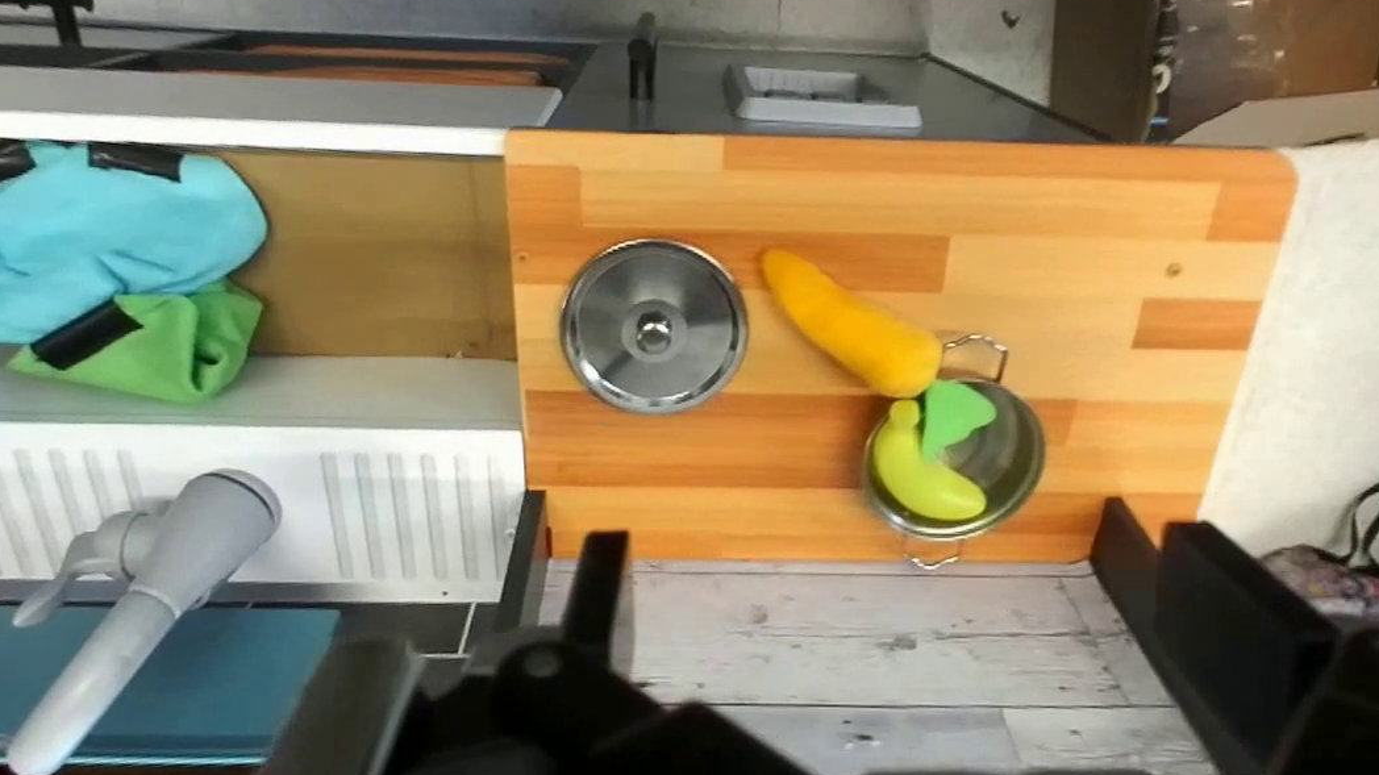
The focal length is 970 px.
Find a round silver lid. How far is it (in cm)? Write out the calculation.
Position in the image: (682, 291)
Edge pixels: (559, 326), (746, 326)
Apparent size = 746 − 559 = 187 px
True size ≈ 9.6 cm
Distance from the camera = focal length × true size ÷ apparent size = 970 × 9.6 ÷ 187 = 49.8 cm
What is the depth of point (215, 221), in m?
0.541
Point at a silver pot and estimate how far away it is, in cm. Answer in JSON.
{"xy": [1013, 444], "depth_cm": 51.9}
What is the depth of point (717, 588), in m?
0.561
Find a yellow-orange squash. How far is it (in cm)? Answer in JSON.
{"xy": [852, 326], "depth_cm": 46.6}
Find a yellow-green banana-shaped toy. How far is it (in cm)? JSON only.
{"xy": [925, 476], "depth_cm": 50.8}
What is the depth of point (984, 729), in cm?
48.3
